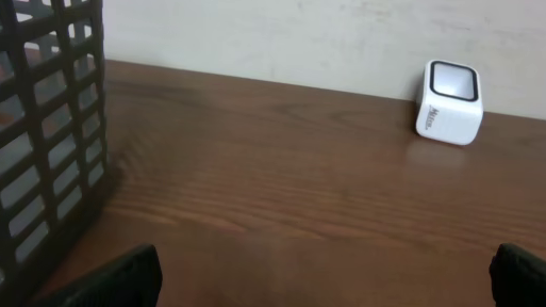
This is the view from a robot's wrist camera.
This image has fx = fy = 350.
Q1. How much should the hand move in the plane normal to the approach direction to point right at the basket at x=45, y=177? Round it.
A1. left 0.17 m, down 0.04 m

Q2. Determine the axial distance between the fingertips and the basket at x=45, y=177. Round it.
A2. 0.11 m

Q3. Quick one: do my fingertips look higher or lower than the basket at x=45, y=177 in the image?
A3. lower

